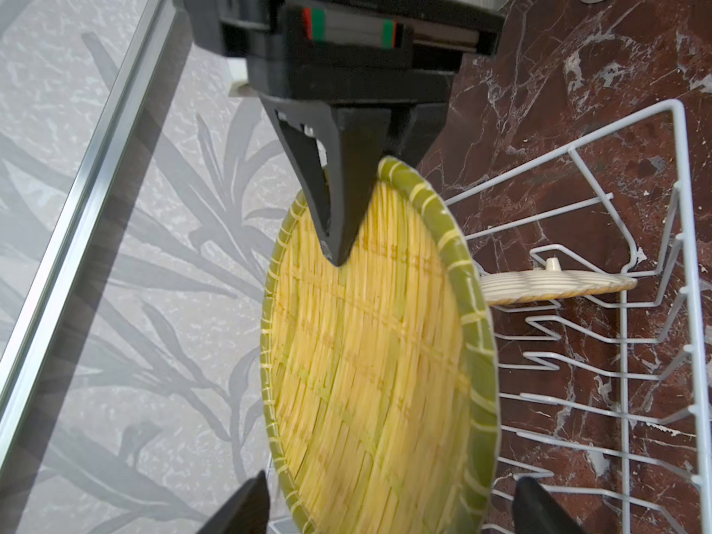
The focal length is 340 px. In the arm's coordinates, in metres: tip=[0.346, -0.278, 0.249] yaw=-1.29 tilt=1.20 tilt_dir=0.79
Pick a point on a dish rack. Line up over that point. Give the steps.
Dish rack: pixel (690, 316)
Going straight down, the gripper lands at: (450, 494)
Gap right in the image ~ 0.060 m
Gap up in the image ~ 0.066 m
Image right, in the arm's axes = (cos(yaw), sin(yaw)) = (cos(-1.29), sin(-1.29)) = (0.277, -0.961)
Image up, in the arm's axes = (-sin(yaw), cos(yaw)) = (0.961, 0.277)
Move = gap right * image right + gap up * image up = 0.060 * (0.277, -0.961) + 0.066 * (0.961, 0.277) = (0.080, -0.039) m
Target = tip + move = (0.346, -0.278) + (0.080, -0.039) = (0.426, -0.317) m
Length of the move = sqrt(0.080**2 + (-0.039)**2) = 0.089 m
Already lined up (within 0.02 m)? 0.089 >= 0.02, so no
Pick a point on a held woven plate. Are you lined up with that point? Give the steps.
Held woven plate: pixel (368, 378)
Going straight down, the gripper lands at: (450, 494)
Gap right in the image ~ -0.044 m
Gap up in the image ~ 0.045 m
Image right, in the arm's axes = (cos(yaw), sin(yaw)) = (cos(-1.29), sin(-1.29)) = (0.277, -0.961)
Image up, in the arm's axes = (-sin(yaw), cos(yaw)) = (0.961, 0.277)
Move = gap right * image right + gap up * image up = -0.044 * (0.277, -0.961) + 0.045 * (0.961, 0.277) = (0.031, 0.055) m
Target = tip + move = (0.346, -0.278) + (0.031, 0.055) = (0.377, -0.223) m
Length of the move = sqrt(0.031**2 + 0.055**2) = 0.063 m
Lined up (within 0.02 m)? 0.063 >= 0.02, so no
